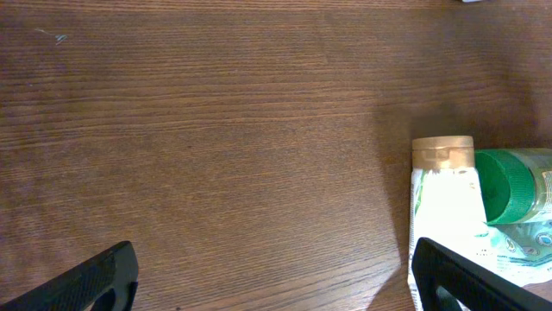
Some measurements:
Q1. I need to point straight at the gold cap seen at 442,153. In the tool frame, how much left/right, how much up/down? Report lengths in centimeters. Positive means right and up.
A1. (14.1, -3.0)

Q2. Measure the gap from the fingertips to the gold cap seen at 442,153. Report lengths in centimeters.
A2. 20.4

